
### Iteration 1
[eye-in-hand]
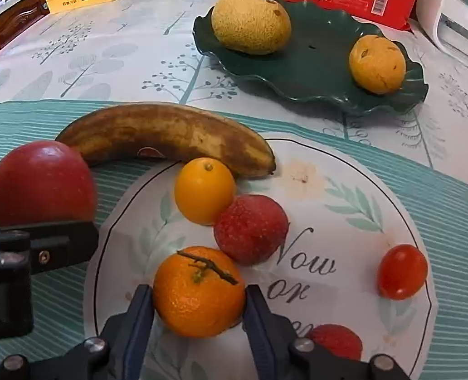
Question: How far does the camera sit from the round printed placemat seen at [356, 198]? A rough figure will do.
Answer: 6 inches.

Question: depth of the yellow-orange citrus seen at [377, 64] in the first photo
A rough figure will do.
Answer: 7 inches.

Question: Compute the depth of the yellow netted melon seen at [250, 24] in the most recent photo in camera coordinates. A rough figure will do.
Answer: 8 inches.


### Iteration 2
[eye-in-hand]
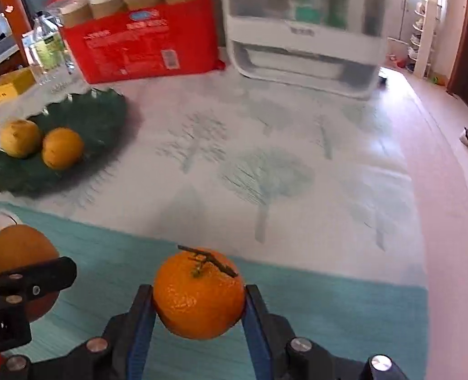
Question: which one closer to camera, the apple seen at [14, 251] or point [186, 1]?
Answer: The apple seen at [14, 251].

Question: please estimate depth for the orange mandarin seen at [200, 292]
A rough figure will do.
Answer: 4 inches.


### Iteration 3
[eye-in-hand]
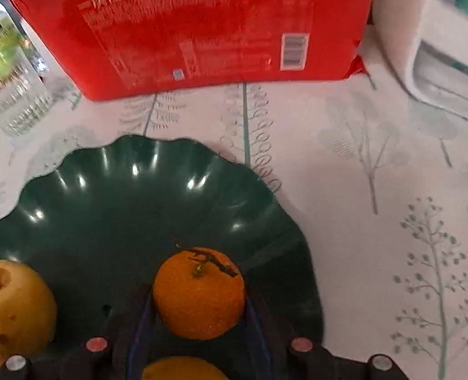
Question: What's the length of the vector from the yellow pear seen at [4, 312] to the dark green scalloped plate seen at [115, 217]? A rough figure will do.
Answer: 4 inches.

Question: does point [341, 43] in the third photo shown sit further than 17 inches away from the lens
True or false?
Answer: False.

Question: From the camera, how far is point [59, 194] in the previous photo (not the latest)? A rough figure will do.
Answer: 11 inches.

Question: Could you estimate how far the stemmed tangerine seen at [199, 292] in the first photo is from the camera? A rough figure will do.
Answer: 4 inches.

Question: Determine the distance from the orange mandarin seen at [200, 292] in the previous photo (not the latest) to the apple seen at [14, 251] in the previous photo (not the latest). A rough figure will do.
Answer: 4 inches.

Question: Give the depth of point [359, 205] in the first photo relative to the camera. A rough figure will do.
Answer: 6 inches.

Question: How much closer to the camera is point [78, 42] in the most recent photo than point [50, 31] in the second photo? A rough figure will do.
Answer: 14 inches.

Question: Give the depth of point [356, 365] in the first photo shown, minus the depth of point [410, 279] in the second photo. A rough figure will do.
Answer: -6 inches.

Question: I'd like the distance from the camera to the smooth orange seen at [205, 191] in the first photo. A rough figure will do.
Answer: 5 inches.

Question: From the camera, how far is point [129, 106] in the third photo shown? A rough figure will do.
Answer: 10 inches.

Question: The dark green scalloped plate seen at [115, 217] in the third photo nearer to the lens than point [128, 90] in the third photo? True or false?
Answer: True.

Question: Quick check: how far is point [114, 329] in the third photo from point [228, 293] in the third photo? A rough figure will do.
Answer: 2 inches.

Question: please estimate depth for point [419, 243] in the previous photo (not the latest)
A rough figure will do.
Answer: 9 inches.

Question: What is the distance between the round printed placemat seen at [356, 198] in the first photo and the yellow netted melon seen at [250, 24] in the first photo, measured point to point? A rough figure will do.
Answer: 6 inches.

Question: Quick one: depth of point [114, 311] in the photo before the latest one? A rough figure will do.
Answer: 8 inches.

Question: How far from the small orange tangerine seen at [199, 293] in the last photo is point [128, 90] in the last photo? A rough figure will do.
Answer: 8 inches.

